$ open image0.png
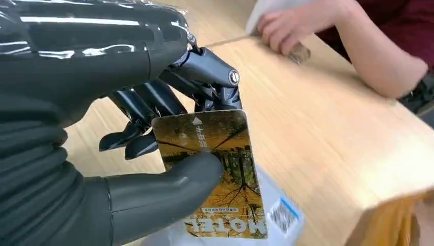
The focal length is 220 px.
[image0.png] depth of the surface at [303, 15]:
0.34m
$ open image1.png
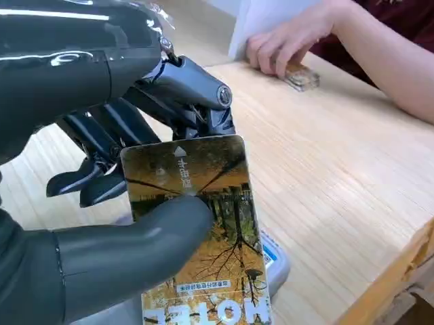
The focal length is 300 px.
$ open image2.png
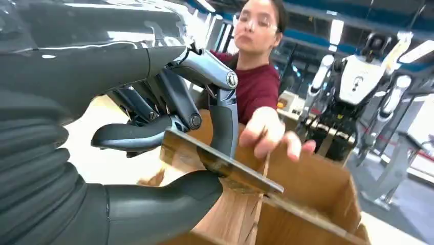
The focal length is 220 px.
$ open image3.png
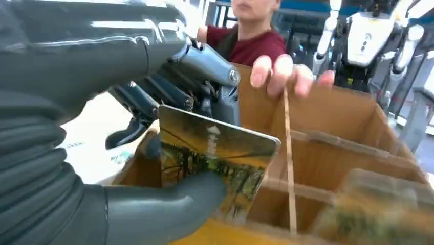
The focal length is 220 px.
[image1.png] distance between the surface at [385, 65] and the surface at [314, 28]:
0.10m
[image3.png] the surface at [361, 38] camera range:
0.67m
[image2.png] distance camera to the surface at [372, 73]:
0.69m
